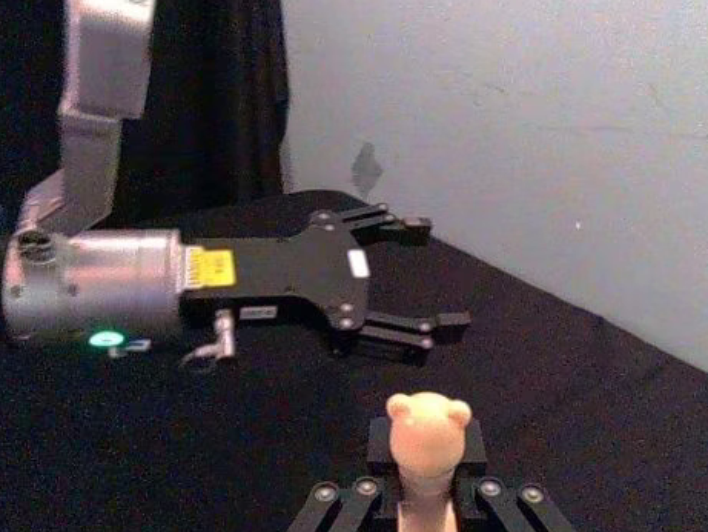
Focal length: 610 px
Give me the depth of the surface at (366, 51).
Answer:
72.6 centimeters
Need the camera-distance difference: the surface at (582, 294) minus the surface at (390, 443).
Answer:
40.8 centimeters
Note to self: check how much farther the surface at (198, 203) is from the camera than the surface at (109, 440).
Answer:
54.3 centimeters
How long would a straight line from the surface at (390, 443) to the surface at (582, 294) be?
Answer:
45.6 centimeters
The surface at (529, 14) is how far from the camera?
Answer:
51.9 centimeters
